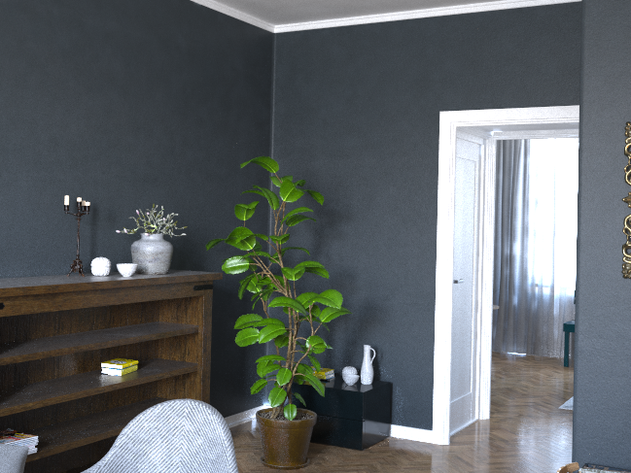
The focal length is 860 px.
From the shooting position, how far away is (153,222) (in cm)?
538

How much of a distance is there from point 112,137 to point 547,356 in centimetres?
676

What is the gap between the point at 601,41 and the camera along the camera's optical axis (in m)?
4.41

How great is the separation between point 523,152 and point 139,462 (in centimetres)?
798

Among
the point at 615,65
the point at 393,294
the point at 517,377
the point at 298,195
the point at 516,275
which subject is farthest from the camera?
the point at 516,275

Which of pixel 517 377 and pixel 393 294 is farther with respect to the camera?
pixel 517 377

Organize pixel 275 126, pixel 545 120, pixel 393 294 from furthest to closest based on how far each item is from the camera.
1. pixel 275 126
2. pixel 393 294
3. pixel 545 120

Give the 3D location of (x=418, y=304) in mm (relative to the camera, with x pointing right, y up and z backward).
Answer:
(715, -473, -6077)

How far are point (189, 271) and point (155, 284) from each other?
0.63m

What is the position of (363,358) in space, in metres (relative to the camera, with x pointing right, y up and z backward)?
(0.34, -0.88, -6.27)

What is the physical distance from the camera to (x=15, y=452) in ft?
10.8

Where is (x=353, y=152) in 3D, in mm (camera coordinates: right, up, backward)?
(275, 612, -6304)

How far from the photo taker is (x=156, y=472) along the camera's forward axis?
3199mm

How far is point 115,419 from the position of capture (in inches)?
188

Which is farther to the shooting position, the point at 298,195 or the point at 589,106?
the point at 298,195

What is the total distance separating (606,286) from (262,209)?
2.86m

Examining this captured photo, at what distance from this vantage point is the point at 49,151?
15.0 ft

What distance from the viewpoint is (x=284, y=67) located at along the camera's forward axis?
6.57m

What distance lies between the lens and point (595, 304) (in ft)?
14.5

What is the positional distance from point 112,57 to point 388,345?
2.77 m

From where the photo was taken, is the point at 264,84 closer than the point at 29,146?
No

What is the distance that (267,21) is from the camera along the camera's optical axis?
646 cm

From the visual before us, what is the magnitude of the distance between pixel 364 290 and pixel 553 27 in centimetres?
221
